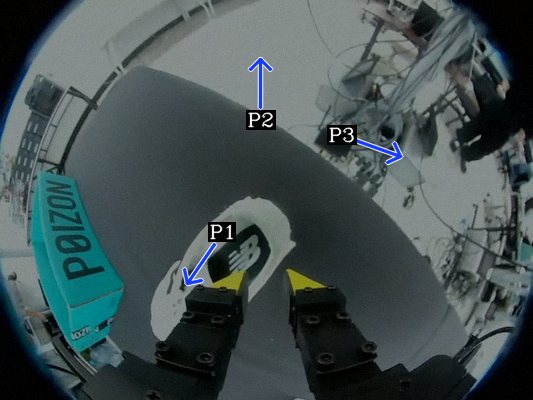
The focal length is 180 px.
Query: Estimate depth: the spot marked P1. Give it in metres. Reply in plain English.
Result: The spot marked P1 appears at a camera distance of 0.166 m.
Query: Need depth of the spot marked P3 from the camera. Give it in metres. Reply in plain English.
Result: The spot marked P3 appears at a camera distance of 0.707 m.
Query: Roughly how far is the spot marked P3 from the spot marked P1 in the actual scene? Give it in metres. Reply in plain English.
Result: The direct distance between the spot marked P3 and the spot marked P1 works out to 1.015 m.
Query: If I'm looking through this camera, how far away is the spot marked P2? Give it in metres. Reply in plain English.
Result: In this image, the depth of the spot marked P2 is roughly 1.136 m.
